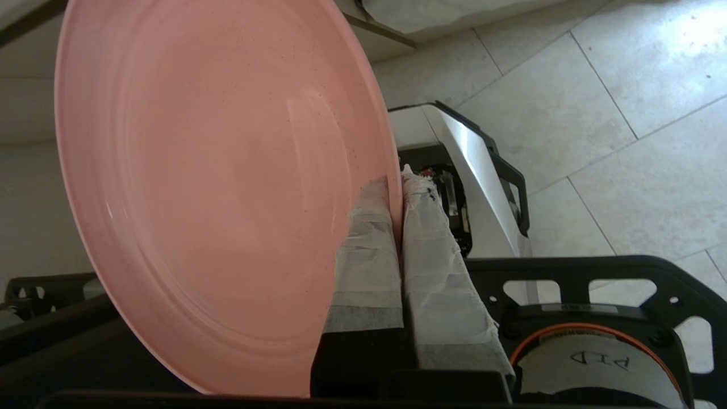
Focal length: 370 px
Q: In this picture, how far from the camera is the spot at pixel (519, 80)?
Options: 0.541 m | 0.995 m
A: 0.995 m
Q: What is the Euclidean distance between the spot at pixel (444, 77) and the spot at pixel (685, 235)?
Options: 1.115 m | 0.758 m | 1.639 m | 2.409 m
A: 0.758 m
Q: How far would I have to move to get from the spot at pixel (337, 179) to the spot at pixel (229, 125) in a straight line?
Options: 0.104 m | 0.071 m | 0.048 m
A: 0.071 m
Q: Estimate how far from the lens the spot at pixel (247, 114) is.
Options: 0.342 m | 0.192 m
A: 0.192 m
